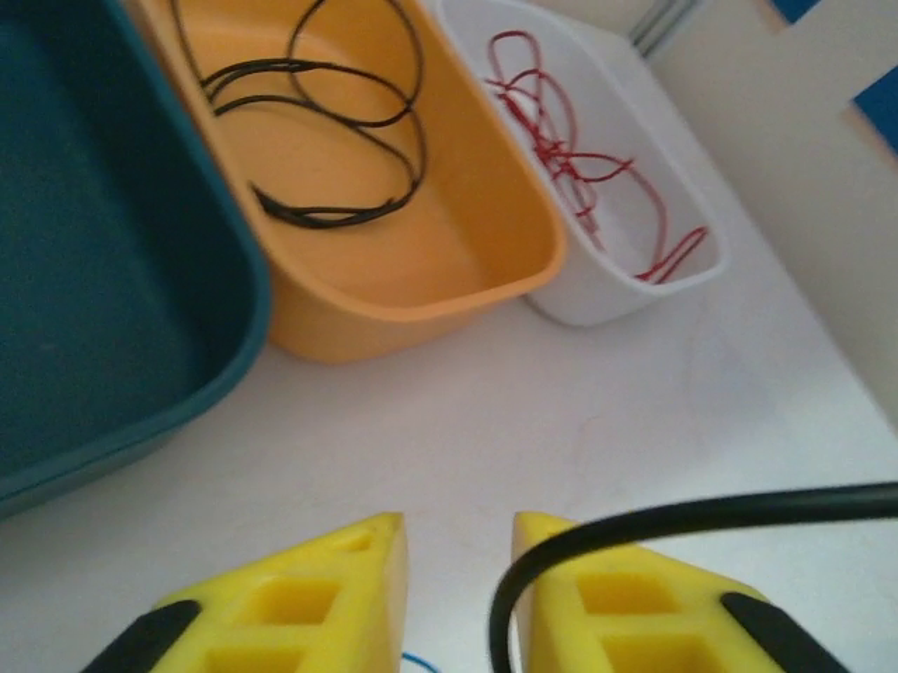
### To line the gripper up with the orange bin @ (382, 286) along the image's horizontal axis, should it move left or right?
Options: right | left
left

### Which horizontal side of the teal bin @ (135, 276) does the robot's hand occupy in the photo?
Options: right | left
right

